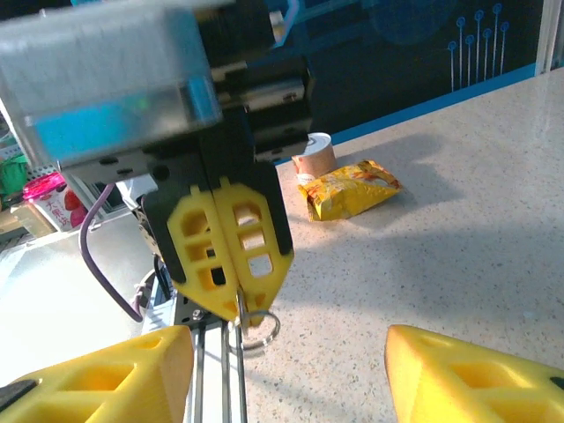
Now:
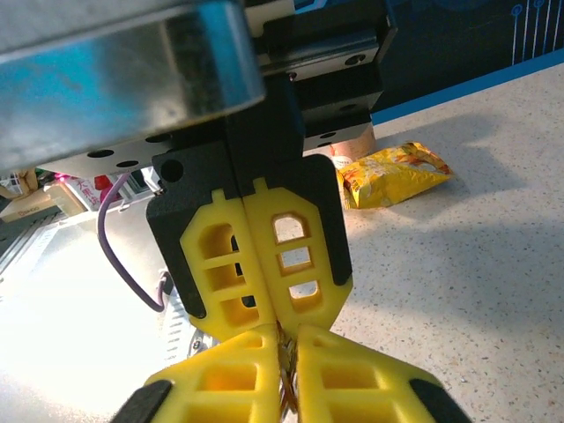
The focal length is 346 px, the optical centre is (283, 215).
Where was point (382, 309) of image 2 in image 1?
[343, 309]
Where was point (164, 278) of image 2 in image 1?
[140, 293]
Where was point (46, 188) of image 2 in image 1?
[13, 209]
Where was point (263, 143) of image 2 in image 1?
moved
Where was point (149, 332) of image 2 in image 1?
hidden
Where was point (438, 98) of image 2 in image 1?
[390, 120]
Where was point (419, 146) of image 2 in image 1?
[373, 164]
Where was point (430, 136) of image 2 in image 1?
[384, 154]
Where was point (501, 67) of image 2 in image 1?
[443, 93]
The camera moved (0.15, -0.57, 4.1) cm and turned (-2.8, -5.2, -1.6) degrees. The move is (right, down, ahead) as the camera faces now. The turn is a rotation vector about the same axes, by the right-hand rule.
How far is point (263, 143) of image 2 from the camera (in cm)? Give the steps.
Match in image 1: it moved, so can't triangulate
Depth ≈ 9.2 cm
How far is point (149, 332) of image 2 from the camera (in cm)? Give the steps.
Match in image 1: hidden, so can't triangulate
Depth ≈ 42.5 cm
